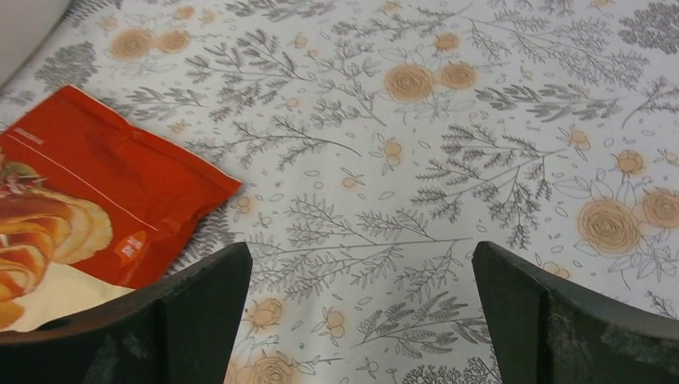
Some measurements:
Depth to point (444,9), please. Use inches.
14.3 inches.
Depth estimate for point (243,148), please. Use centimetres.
32.0 centimetres.
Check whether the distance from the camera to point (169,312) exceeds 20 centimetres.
No.
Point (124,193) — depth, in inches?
11.5 inches.
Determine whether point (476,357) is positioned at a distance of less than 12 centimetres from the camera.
No.
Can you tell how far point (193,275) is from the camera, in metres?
0.108 metres.
